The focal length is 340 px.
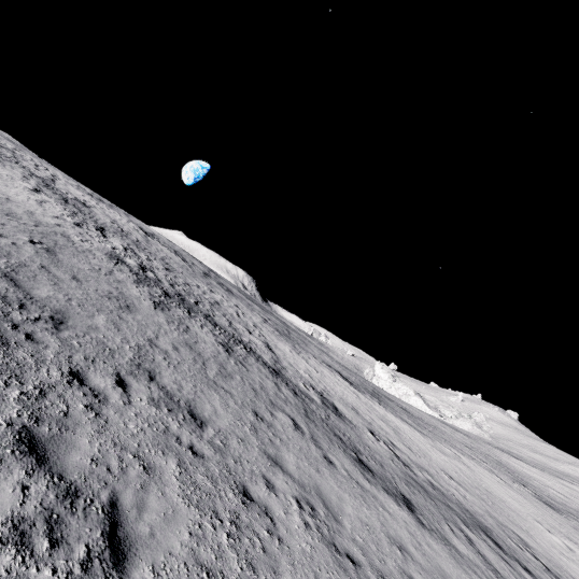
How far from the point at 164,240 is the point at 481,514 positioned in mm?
52651

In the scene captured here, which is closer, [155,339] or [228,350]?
[155,339]

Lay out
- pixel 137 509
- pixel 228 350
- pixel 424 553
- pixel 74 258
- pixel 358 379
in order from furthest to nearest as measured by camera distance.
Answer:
pixel 358 379 → pixel 228 350 → pixel 74 258 → pixel 424 553 → pixel 137 509

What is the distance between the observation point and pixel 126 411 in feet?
24.1

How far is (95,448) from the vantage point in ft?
19.5

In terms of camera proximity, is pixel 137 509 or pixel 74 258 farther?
pixel 74 258

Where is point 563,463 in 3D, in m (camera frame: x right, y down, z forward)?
(51.21, 32.33, 63.54)

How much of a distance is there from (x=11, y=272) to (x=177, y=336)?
5554 mm

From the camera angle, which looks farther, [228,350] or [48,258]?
[228,350]

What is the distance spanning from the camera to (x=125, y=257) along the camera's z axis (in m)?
20.9

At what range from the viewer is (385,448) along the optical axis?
18087 mm

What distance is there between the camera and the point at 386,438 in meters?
20.2

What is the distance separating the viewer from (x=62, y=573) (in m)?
4.08

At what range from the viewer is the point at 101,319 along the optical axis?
1058cm

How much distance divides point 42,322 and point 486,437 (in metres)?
72.7

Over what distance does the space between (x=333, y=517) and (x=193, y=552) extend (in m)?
4.59

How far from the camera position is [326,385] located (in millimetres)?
24079

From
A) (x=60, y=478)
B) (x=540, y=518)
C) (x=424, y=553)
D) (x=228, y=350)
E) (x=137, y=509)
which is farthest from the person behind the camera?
(x=540, y=518)

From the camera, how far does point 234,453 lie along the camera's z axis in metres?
8.53

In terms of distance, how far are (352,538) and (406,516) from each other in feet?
14.3

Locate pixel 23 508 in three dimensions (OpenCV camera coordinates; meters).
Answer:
(-3.14, 2.58, 4.41)

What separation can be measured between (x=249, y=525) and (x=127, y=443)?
2.68m

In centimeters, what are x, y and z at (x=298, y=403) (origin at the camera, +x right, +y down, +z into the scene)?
(46, 507, 1578)
